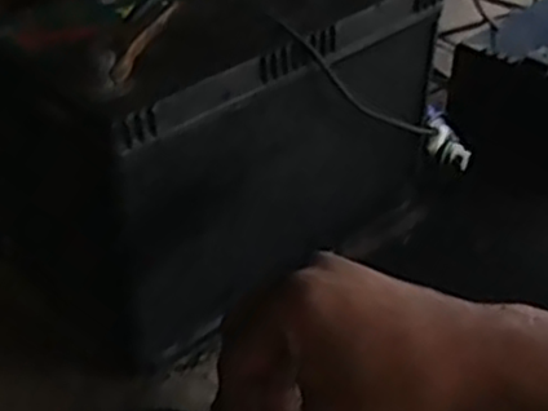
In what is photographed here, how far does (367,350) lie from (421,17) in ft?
1.152

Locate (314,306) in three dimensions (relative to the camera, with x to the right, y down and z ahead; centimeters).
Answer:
(1.6, 4.1, 35.6)

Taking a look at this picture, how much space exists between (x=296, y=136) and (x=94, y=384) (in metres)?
0.217

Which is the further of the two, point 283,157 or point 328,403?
point 283,157

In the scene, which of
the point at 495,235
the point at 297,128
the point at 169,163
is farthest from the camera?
the point at 495,235

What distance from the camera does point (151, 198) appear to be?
51.9 centimetres

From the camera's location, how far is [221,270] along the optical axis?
1.930 feet

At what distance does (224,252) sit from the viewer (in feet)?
1.915

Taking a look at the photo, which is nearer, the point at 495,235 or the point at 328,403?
the point at 328,403

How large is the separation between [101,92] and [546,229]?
40.7cm

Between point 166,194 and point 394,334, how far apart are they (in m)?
0.216

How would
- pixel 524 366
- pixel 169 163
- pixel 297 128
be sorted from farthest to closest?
pixel 297 128 → pixel 169 163 → pixel 524 366

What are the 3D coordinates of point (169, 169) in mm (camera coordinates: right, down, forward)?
(-62, -21, 519)

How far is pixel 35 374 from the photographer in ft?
1.955

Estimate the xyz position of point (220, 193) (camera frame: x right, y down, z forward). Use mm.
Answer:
(-34, -8, 553)

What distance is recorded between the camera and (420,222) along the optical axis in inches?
29.21

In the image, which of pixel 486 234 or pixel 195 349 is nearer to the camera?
pixel 195 349

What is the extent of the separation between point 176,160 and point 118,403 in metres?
0.175

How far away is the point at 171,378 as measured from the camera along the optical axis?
1.966 feet

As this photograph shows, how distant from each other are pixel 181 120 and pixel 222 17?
101 mm

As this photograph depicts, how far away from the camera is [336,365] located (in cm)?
34.8

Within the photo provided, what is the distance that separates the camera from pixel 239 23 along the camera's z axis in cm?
56.1

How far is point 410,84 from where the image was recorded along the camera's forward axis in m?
0.654
